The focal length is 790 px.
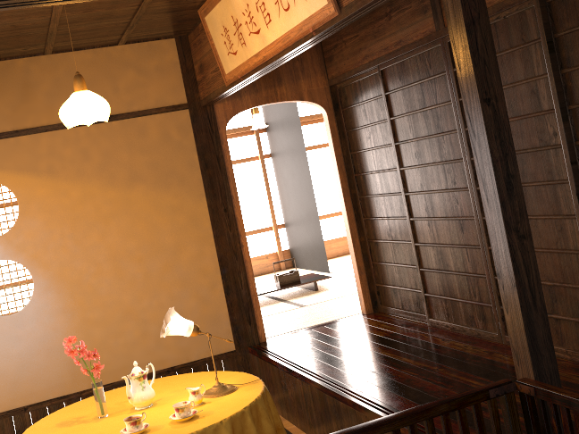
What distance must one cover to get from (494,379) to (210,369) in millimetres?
2668

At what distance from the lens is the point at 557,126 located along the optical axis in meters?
4.24

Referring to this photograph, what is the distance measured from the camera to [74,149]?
6101 mm

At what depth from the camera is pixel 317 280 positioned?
344 inches

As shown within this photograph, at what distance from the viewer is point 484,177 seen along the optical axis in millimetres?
2874

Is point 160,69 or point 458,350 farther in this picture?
point 160,69

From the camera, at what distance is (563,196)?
4.32 m

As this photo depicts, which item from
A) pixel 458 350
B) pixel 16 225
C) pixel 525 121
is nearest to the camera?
pixel 525 121

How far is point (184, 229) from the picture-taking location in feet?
21.0

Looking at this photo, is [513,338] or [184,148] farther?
[184,148]

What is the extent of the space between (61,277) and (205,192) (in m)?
1.30

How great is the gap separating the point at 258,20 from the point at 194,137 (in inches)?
77.6

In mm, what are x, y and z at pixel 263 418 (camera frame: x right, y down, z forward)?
(-134, 1012, 4057)

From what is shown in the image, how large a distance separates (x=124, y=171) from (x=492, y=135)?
397 cm

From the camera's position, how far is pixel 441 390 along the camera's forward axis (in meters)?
4.45

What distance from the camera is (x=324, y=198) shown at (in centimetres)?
1595

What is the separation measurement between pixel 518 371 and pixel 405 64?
3.12 metres

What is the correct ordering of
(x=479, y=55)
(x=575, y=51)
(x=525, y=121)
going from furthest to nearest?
(x=525, y=121) → (x=575, y=51) → (x=479, y=55)

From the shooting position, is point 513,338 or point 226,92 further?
point 226,92

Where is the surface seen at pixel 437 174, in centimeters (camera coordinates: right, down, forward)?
(102, -30, 550)

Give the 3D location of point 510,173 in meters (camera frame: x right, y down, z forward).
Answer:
(0.79, -0.16, 2.84)

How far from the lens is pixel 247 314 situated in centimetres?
655

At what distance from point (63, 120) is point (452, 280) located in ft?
10.1
